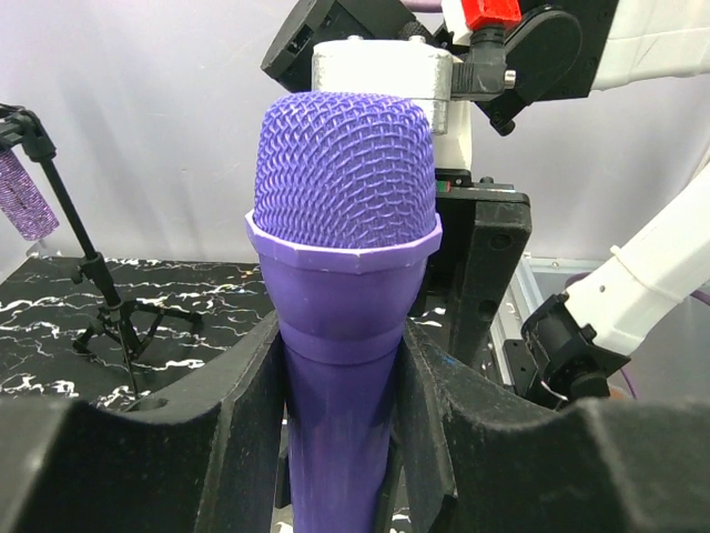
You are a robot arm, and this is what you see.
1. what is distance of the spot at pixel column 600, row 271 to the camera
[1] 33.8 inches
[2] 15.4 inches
[2]
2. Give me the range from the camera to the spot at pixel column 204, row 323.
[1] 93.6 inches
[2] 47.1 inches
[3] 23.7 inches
[3]
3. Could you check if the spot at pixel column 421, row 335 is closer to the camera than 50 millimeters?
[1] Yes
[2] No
[2]
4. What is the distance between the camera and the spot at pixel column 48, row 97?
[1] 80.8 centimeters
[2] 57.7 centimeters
[2]
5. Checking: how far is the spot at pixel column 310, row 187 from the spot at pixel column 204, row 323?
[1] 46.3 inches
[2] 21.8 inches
[2]
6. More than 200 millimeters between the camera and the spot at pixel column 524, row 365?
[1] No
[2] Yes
[2]
